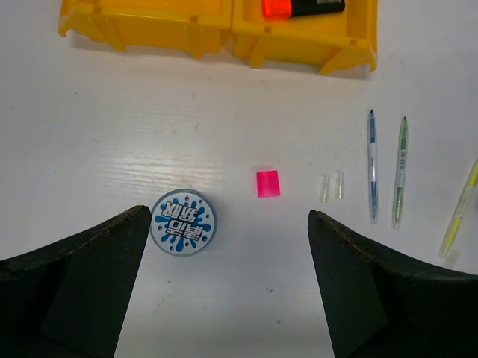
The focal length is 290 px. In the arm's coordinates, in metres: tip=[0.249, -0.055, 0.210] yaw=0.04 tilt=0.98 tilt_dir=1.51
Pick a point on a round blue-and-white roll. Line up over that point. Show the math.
Round blue-and-white roll: pixel (183, 222)
Where the gripper would land: (212, 211)
Error right in the picture ≈ -0.027 m
Error up in the picture ≈ -0.011 m
Picture right, in the arm's axes = (cos(yaw), sin(yaw)) = (cos(0.04), sin(0.04)) = (0.999, 0.040)
Picture up, in the arm's axes = (-sin(yaw), cos(yaw)) = (-0.040, 0.999)
Move = error right · picture right + error up · picture up = -0.027 · (0.999, 0.040) + (-0.011) · (-0.040, 0.999) = (-0.027, -0.012) m
New position = tip + move = (0.249, -0.055) + (-0.027, -0.012) = (0.222, -0.067) m
Length of the move = √((-0.027)² + (-0.012)²) = 0.030 m
Lined up to begin with (within 0.02 m)? 0.030 ≥ 0.02, so no
